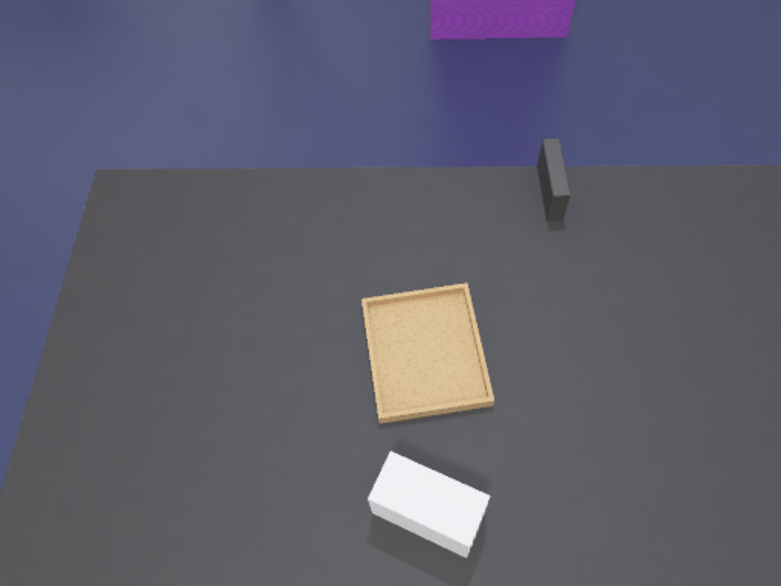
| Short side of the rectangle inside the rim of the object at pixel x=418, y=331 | 9 centimeters |
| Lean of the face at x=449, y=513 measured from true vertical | 90° |
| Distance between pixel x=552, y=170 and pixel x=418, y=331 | 20 centimeters |
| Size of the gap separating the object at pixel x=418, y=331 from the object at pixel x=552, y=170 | 11 centimeters |
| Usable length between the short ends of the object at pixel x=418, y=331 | 11 centimeters |
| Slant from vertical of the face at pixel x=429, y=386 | 90° |
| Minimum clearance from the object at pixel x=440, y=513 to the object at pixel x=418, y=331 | 4 centimeters |
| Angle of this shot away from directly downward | 29° |
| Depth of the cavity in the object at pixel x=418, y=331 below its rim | 1 centimeter |
